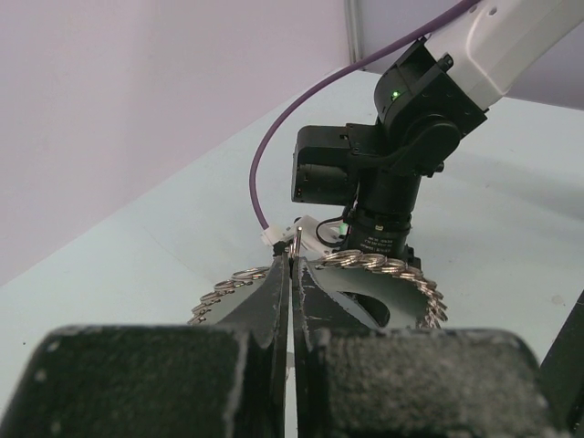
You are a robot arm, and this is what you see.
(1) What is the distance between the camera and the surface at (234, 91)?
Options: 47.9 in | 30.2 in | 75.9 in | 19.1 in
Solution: 30.2 in
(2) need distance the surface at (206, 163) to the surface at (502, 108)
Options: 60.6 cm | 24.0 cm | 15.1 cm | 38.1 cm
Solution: 60.6 cm
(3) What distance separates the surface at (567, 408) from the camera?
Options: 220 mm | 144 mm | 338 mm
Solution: 338 mm
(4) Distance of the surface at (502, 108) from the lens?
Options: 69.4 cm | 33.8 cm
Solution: 69.4 cm
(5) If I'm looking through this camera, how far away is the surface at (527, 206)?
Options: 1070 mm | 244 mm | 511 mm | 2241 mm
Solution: 511 mm
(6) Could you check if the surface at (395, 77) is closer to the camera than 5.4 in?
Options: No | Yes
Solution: No
